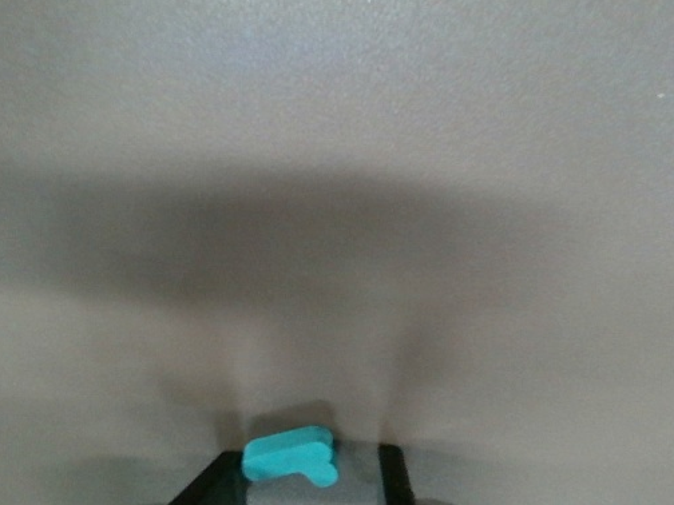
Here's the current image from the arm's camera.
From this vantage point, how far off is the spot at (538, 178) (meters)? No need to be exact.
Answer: 0.13 meters
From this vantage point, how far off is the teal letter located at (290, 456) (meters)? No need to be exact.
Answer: 0.14 meters
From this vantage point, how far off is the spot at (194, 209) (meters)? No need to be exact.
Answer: 0.12 meters
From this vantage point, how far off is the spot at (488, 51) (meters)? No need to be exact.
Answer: 0.12 meters
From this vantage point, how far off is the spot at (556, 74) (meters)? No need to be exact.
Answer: 0.12 meters
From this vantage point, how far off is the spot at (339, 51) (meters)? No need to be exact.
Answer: 0.12 meters
